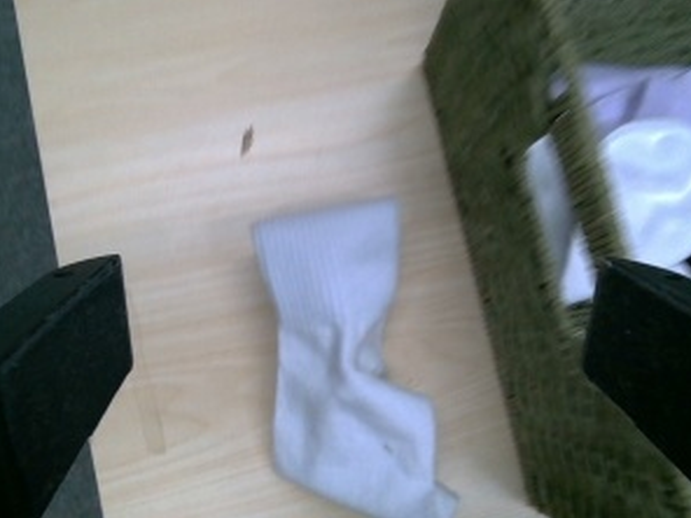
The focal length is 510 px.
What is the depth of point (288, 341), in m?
0.247
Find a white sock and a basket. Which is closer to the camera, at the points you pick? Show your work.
White sock: at (353, 425), depth ≈ 25.0 cm
Basket: at (510, 40), depth ≈ 19.8 cm
Depths: 19.8 < 25.0
Answer: basket
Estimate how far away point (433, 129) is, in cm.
29.1
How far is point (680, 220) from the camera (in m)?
0.253
